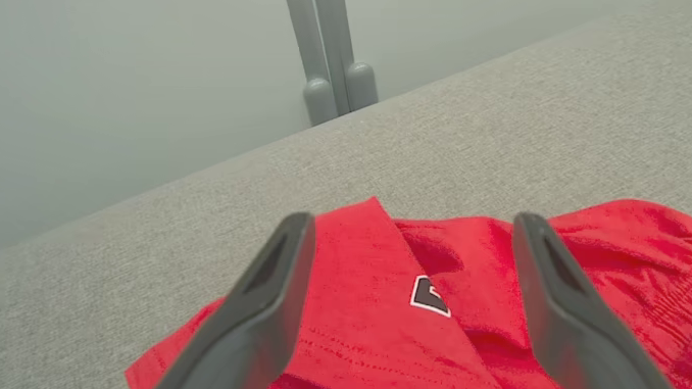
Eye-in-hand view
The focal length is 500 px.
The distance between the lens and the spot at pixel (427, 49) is 73 centimetres.
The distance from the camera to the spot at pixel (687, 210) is 28 centimetres.
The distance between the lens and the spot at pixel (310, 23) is 64 centimetres.
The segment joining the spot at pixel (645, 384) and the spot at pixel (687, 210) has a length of 28 centimetres.
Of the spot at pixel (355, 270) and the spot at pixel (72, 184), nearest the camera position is the spot at pixel (355, 270).
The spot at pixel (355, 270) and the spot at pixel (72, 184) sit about 55 centimetres from each other.
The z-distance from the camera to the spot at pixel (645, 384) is 6 centimetres.
